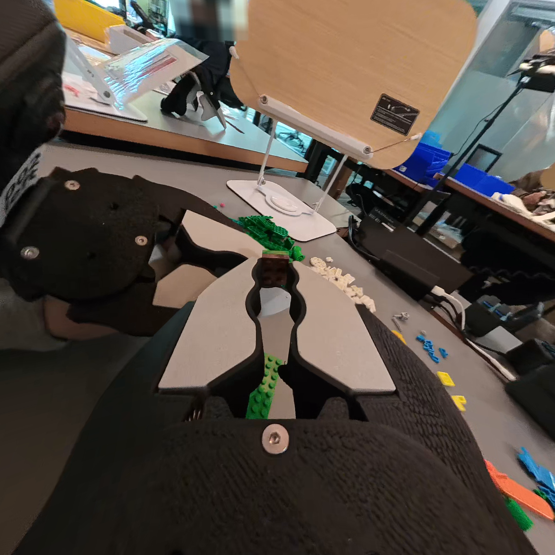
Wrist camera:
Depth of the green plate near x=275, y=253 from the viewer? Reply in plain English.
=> Estimated at 13.8 centimetres.
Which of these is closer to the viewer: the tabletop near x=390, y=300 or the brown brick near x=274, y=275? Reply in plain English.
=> Going with the brown brick.
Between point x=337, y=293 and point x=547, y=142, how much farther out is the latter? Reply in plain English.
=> It's 238.4 centimetres deeper.
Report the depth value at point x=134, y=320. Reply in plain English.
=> Approximately 11.2 centimetres.
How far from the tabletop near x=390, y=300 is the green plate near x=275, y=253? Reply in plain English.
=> Estimated: 32.0 centimetres.
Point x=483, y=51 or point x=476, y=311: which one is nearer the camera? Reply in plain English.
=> Pretty sure it's point x=476, y=311.
